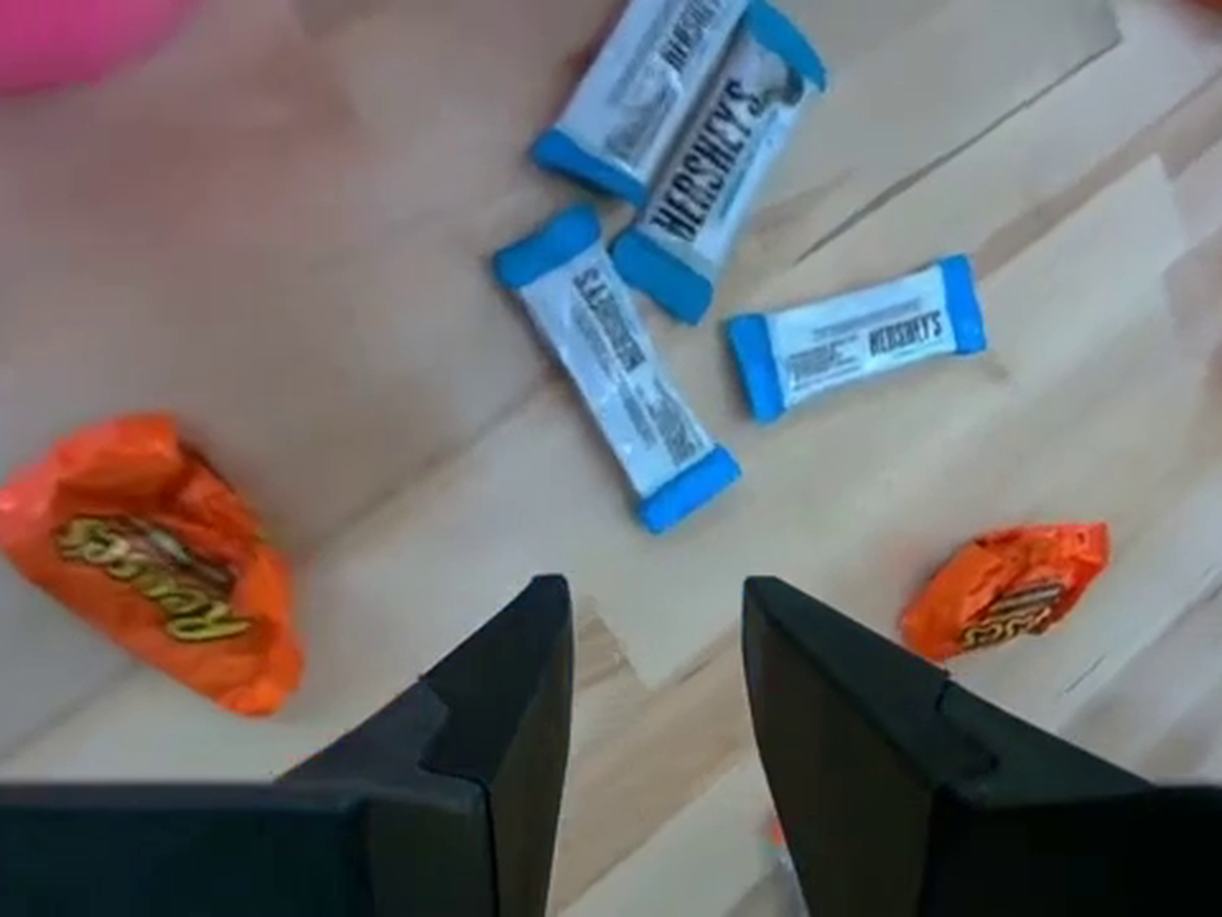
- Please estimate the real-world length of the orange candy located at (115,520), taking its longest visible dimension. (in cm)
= 8.0
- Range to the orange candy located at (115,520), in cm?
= 19.0
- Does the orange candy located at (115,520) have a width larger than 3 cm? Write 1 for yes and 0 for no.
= 1
